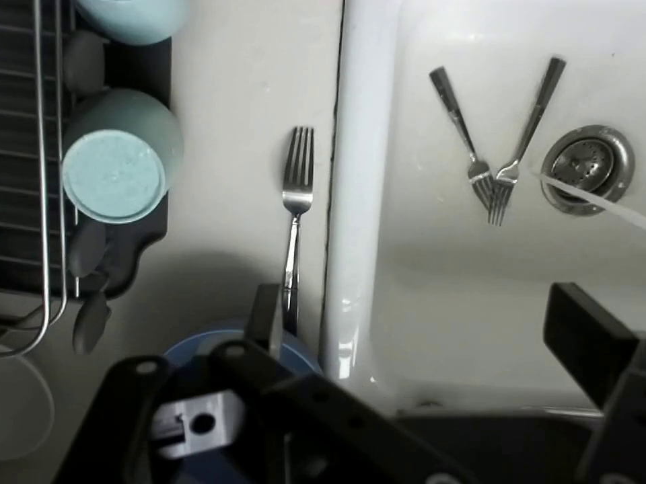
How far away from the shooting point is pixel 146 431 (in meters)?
0.089

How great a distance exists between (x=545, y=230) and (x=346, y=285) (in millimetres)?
319

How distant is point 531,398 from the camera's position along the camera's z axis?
0.487 meters

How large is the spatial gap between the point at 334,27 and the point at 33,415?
0.469 meters

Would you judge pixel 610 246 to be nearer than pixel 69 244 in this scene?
No

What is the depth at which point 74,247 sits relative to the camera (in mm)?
316

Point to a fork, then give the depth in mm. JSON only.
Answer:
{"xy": [297, 179], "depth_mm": 424}

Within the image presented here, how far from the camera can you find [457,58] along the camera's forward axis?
56.4cm

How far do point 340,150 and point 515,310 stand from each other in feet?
1.193

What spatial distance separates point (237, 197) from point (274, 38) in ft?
0.448

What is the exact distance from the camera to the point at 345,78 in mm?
404

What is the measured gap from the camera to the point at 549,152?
60.4 centimetres

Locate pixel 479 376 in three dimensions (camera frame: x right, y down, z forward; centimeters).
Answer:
(15.9, 13.7, 50.3)

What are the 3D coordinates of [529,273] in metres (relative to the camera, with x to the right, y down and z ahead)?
(0.268, 0.041, 0.641)

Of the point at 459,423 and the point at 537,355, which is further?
the point at 537,355

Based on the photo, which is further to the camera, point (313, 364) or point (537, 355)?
point (537, 355)

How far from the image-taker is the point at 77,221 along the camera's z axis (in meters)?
0.398

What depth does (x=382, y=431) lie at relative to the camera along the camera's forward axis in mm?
82
